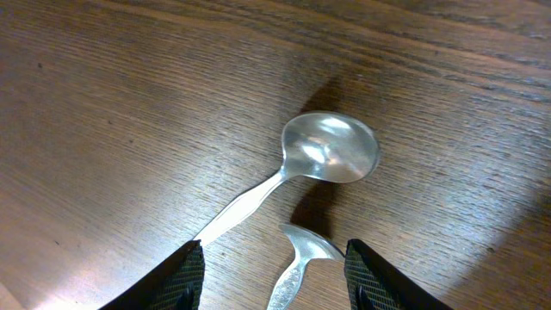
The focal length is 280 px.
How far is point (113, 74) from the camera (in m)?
0.115
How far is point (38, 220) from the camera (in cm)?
24.0
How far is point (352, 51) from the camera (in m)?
0.076
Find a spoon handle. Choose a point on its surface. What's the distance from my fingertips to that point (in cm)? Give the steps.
Where the fingertips would meet: pixel (273, 254), depth ≈ 9.5 cm
Spoon handle: pixel (245, 203), depth ≈ 12.4 cm
Forward = object depth - fingertip depth = 12.4 - 9.5 = 2.9 cm
Right of the fingertips ≈ -1.3 cm
Down from the fingertips ≈ -1.2 cm
Distance = √(forward² + right² + down²) = √(2.9² + (-1.3)² + (-1.2)²) = 3.4 cm
